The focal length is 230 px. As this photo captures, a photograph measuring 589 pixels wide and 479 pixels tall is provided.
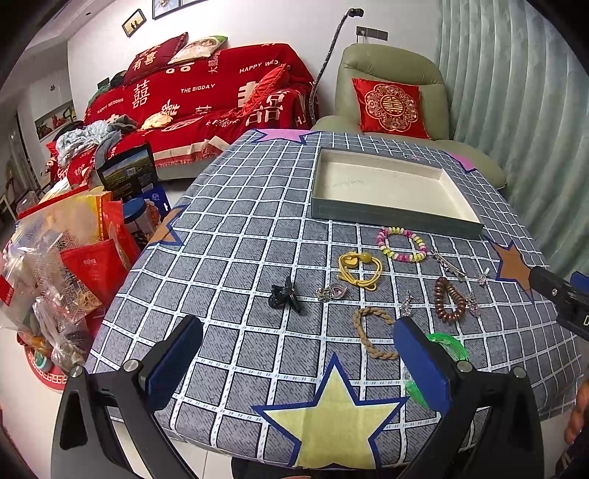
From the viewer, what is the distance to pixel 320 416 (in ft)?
0.504

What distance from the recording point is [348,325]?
0.215 meters

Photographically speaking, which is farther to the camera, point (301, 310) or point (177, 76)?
point (177, 76)

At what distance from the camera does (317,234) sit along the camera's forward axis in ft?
1.006

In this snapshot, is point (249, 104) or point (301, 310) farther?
point (249, 104)

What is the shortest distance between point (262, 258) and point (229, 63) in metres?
1.777

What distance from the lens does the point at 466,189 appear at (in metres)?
0.429

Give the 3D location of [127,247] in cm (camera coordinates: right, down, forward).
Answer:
(-38.7, -1.0, 41.3)

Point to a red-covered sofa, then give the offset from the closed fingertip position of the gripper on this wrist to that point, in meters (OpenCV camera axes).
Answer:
[206, 107], offset (-0.692, -1.141, 1.253)

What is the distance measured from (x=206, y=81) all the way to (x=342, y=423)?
2.004m

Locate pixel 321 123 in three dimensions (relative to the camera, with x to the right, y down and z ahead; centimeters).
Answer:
(10.7, -57.1, 89.1)

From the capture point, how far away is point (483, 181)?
476 mm

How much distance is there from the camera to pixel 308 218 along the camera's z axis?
0.329m

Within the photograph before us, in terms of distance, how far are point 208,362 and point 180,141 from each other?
1312 mm

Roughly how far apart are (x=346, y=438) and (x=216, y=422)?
109 millimetres

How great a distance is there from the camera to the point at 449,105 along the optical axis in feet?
3.513

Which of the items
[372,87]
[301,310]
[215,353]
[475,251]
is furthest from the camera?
[372,87]

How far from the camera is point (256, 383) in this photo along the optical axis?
175 millimetres
